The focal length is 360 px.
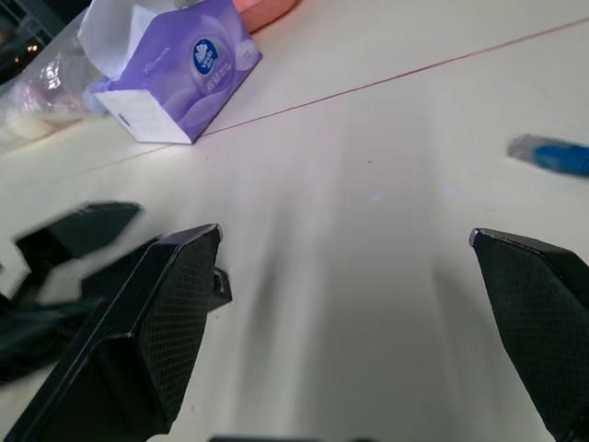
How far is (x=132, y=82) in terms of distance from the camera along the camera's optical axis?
0.948 feet

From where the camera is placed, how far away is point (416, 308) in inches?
5.67

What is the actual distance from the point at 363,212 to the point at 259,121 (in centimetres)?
13.5

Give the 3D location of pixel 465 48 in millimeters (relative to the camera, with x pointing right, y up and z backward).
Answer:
(113, 110, -230)

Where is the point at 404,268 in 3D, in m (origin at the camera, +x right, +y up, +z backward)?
(0.050, -0.021, -0.156)

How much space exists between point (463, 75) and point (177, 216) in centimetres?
20.4

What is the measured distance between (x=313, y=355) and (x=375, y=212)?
7.5 cm

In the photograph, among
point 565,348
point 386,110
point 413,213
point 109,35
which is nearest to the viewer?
point 565,348

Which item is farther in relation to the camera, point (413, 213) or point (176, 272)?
point (413, 213)

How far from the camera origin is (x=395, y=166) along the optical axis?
0.637 ft

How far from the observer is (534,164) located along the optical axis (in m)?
0.162

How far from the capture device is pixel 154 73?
288mm

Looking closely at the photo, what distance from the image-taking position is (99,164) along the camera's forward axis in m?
0.367

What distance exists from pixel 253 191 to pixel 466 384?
156 millimetres

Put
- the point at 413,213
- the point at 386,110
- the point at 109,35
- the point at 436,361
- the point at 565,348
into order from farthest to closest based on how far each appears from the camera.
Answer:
the point at 109,35 > the point at 386,110 > the point at 413,213 > the point at 436,361 > the point at 565,348

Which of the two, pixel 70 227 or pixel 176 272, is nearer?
pixel 176 272

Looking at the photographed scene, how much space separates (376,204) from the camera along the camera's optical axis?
0.183 m

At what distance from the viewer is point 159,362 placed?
65mm

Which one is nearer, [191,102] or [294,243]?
[294,243]

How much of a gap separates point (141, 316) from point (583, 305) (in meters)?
0.076

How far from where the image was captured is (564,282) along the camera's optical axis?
67 mm

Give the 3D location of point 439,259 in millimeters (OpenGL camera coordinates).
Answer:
(63, -16, -152)

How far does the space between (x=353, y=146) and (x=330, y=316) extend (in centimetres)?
10.6
